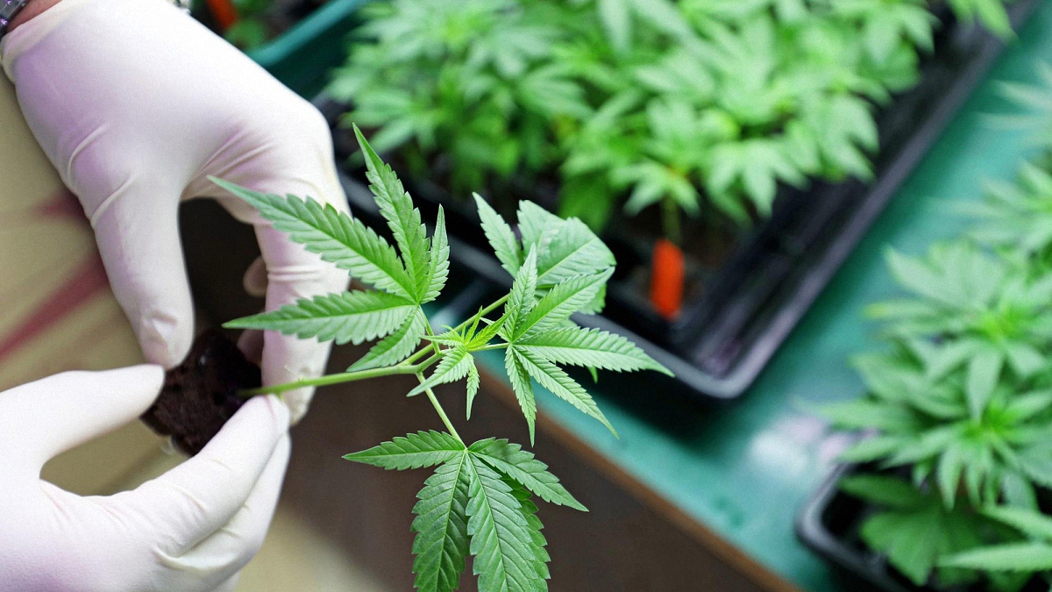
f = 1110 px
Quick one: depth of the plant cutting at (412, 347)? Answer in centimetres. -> 32.1 cm, roughly.
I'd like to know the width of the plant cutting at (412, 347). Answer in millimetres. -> Somewhere near 144 mm.
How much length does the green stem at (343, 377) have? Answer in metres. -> Somewhere around 0.066 m.
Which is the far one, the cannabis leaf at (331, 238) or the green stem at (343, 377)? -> The green stem, it's more distant.
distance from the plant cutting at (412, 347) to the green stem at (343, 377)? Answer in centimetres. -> 5.1 cm or so.
